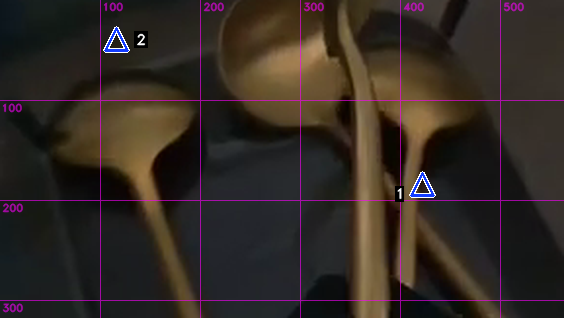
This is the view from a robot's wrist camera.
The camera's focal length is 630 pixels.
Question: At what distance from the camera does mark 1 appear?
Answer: around 170 millimeters

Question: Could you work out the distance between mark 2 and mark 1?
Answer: around 97 millimeters

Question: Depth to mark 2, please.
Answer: around 188 millimeters

